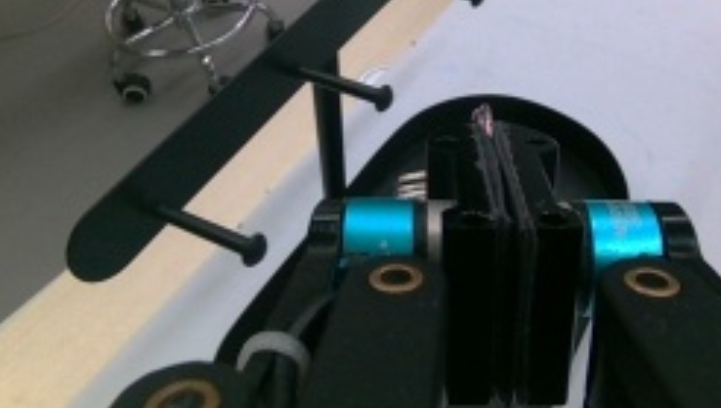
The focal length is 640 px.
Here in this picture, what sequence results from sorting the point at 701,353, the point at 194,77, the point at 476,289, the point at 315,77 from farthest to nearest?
1. the point at 194,77
2. the point at 315,77
3. the point at 476,289
4. the point at 701,353

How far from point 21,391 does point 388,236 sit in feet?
1.153

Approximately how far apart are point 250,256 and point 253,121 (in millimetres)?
57

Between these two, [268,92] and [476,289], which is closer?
[476,289]

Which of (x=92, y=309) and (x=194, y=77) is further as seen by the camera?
(x=194, y=77)

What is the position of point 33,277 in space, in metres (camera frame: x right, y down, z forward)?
(-0.590, 0.130, 1.237)

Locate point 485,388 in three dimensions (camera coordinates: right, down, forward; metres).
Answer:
(0.017, 0.025, 0.088)

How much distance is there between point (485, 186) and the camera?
0.091 metres

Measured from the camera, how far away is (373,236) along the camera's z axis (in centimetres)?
8.8

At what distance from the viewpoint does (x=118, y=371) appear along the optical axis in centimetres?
35.7

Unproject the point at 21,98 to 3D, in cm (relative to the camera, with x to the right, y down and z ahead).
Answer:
(-76.9, -24.5, 151.9)

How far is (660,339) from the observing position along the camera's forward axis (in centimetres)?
6.1

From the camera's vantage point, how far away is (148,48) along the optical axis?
1554 mm

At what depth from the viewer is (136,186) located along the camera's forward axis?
0.599 feet

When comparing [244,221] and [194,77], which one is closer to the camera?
[244,221]

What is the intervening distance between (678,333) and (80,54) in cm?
173.9

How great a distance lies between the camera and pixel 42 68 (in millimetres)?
1580

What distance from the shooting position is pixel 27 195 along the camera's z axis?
4.436 ft

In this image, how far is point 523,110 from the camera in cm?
41.2

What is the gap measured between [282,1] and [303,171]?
1.364 meters

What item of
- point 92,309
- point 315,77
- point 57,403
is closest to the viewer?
point 315,77

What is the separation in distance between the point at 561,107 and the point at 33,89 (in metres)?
1.426

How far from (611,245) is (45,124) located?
5.171 ft
